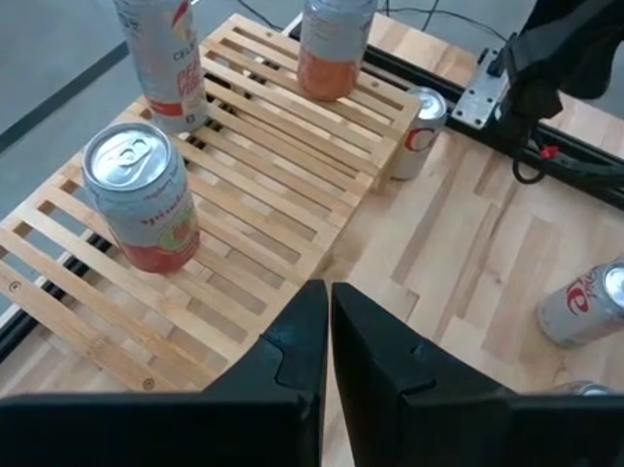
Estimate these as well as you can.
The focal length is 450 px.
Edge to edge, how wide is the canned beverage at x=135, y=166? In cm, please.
5.8 centimetres
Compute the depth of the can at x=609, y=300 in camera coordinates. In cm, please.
43.7 centimetres
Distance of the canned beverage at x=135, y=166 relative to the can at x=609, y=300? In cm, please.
45.4 centimetres
